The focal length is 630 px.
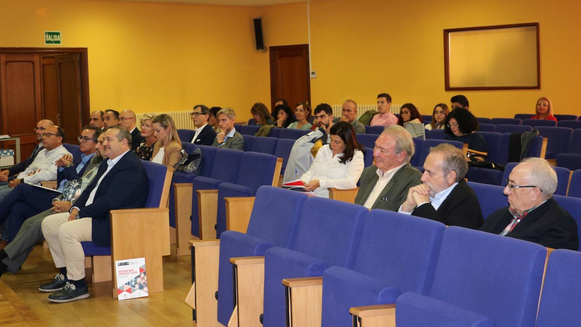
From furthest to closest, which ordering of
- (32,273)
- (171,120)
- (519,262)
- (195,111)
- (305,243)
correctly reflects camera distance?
(195,111), (171,120), (32,273), (305,243), (519,262)

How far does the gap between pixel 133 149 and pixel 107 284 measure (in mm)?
2533

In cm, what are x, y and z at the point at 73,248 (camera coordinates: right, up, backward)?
(-156, -61, -454)

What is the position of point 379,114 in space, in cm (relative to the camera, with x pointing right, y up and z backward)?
(138, 77, -977)

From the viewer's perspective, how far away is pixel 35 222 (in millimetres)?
4988

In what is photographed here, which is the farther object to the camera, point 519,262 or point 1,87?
point 1,87

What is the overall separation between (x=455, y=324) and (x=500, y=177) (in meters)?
4.19

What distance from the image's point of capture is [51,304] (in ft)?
14.8

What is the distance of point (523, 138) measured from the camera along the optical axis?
21.4 feet

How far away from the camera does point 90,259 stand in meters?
5.59

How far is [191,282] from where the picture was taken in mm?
5043

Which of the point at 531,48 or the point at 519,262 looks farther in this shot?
the point at 531,48

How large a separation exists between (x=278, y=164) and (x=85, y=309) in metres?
1.89

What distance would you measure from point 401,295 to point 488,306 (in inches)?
12.3

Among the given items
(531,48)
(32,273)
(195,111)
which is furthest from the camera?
(531,48)

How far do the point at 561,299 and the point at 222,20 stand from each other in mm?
13019

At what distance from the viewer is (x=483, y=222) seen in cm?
321

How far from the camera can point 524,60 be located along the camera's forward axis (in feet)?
36.1

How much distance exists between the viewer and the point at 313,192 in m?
5.19

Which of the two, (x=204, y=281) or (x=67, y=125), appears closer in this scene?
(x=204, y=281)

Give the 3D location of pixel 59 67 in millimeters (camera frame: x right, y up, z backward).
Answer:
(-4453, 1853, -12180)

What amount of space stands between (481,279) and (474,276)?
31 mm

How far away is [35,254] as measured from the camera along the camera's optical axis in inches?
238
